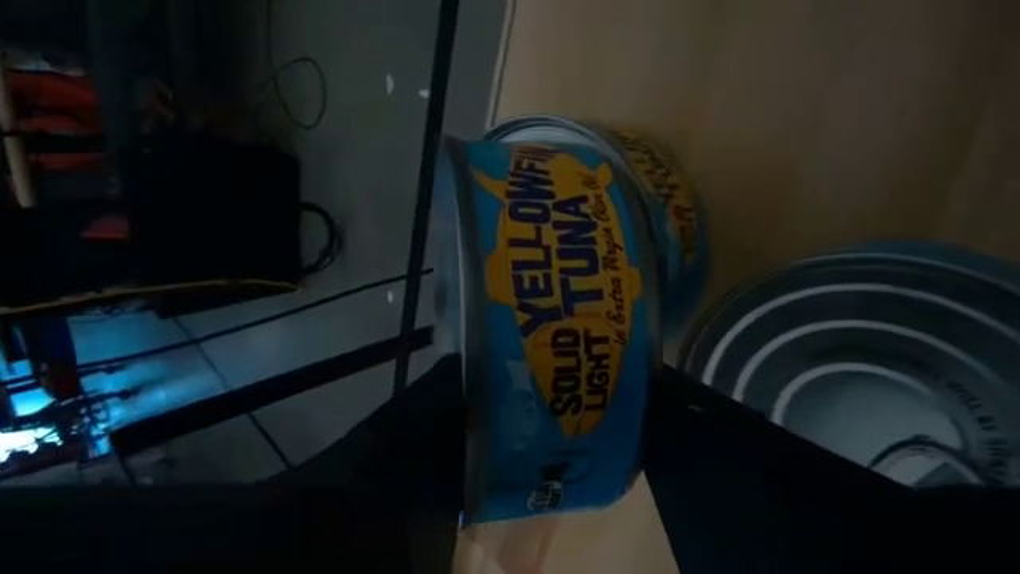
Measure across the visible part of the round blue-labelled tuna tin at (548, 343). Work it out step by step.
Real span ~ 6.9 cm
Edges: (539, 146), (557, 510)
Span in the image = sqrt((557 - 539)**2 + (510 - 146)**2) = 364 px
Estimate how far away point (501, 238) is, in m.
0.087
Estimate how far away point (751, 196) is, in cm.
14.0
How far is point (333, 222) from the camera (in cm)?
185.2
